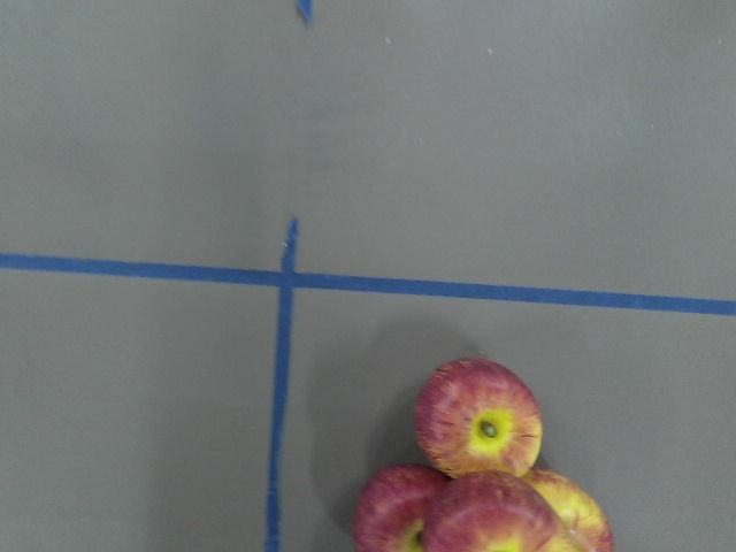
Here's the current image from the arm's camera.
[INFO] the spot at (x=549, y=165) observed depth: 35.9 cm
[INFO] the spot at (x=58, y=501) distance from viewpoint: 34.2 cm
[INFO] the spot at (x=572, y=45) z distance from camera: 36.3 cm
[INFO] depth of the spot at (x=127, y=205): 35.2 cm
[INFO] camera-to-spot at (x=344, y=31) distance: 36.0 cm
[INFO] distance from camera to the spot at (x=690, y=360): 35.4 cm
